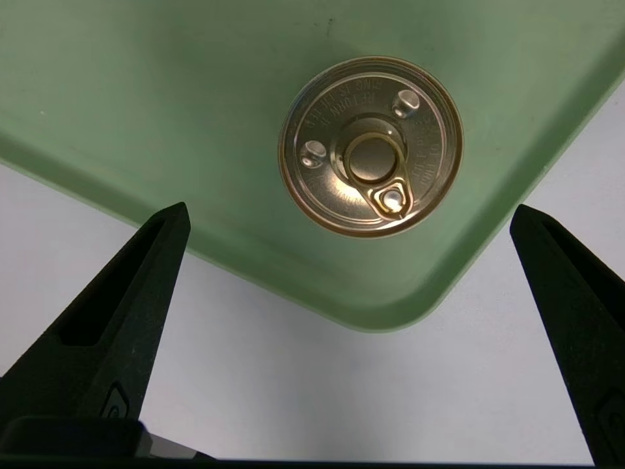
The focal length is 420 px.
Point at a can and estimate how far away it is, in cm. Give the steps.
Location: (370, 134)
Opposite edges: (329, 229), (412, 64)
Apparent size = √((412 - 329)² + (229 - 64)²) = 185 px
Real size ≈ 6.6 cm
Distance from the camera = focal length · real size / apparent size = 420 · 6.6 / 185 = 15.0 cm
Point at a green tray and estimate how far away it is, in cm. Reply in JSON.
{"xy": [124, 96], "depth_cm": 17.8}
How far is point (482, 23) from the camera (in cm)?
16.6
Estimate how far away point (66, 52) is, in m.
0.17
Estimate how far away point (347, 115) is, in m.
0.15
